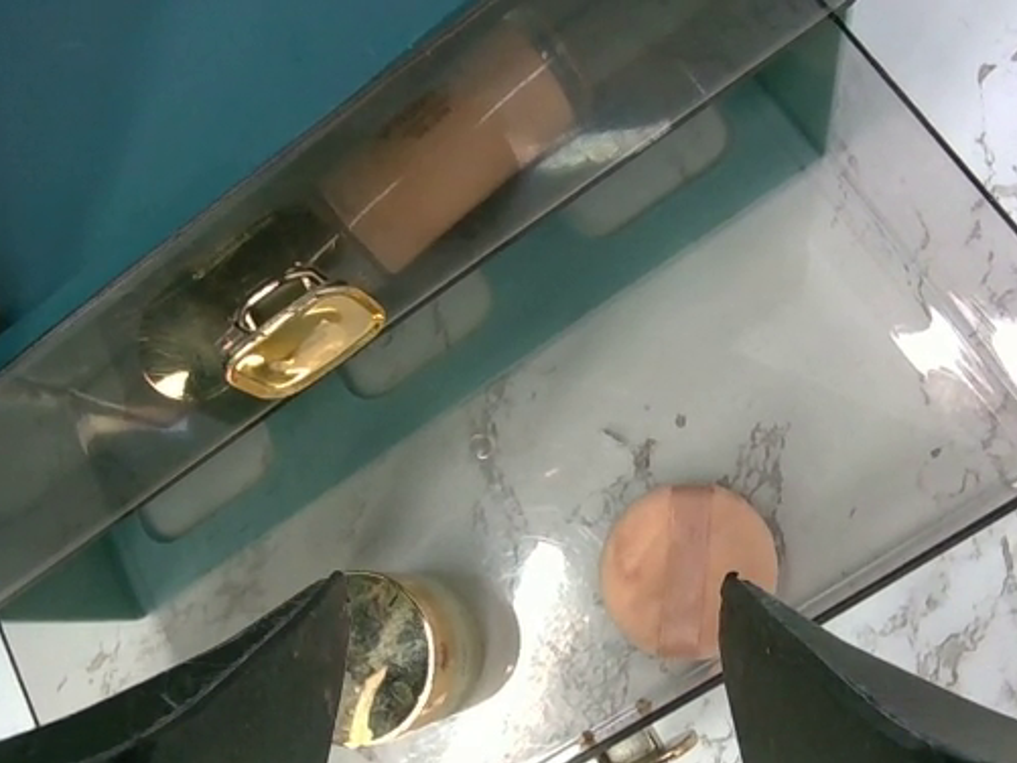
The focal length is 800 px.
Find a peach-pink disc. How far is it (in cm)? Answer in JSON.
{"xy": [689, 567], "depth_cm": 26.0}
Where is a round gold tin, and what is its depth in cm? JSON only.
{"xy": [390, 654], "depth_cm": 24.8}
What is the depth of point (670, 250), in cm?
29.6
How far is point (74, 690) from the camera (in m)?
0.342
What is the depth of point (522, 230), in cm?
22.7
